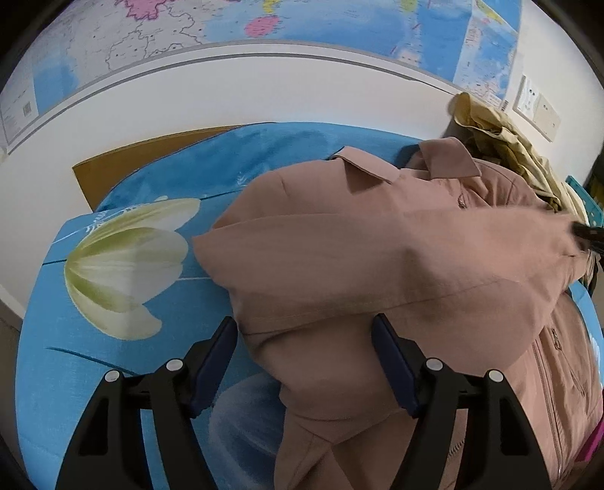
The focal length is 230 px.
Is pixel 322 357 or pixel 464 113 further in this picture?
pixel 464 113

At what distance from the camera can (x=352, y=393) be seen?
0.10 meters

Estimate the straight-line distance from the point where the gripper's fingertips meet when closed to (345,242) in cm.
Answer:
5.3

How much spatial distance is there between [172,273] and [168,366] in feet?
0.36

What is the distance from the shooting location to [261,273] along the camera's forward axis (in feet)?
0.42

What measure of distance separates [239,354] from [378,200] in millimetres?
168

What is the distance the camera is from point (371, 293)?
0.12 meters

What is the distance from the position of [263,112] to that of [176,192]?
15.2 centimetres

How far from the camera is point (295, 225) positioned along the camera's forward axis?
0.14 metres

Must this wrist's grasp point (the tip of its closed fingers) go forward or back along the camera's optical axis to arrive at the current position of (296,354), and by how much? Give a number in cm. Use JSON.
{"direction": "back", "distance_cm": 2.1}

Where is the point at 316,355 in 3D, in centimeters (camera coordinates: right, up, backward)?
(0.7, -4.6, -10.8)

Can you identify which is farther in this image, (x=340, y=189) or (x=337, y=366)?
(x=340, y=189)

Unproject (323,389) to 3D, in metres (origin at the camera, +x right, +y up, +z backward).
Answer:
(0.010, -0.059, -0.097)

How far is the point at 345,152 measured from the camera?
8.35 inches

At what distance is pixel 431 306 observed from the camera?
0.12 metres

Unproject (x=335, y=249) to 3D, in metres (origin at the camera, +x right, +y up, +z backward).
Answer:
(0.019, 0.007, -0.133)

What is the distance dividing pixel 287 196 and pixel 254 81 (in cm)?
16.6

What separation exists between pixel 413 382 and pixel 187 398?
77mm

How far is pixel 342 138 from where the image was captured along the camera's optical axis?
0.874ft

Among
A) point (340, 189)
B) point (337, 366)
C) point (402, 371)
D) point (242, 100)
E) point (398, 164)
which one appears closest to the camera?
point (402, 371)

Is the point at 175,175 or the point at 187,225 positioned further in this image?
the point at 175,175

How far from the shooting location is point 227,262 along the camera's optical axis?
136 mm

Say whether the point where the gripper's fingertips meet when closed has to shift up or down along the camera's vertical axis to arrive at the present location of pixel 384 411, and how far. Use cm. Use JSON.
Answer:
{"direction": "down", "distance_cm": 3.9}

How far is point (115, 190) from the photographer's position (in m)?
0.24

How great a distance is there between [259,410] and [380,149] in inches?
12.69

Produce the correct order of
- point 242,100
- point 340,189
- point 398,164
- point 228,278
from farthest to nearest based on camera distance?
point 398,164, point 242,100, point 340,189, point 228,278

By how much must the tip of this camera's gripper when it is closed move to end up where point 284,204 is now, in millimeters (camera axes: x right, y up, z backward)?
(-13, 77, -37)
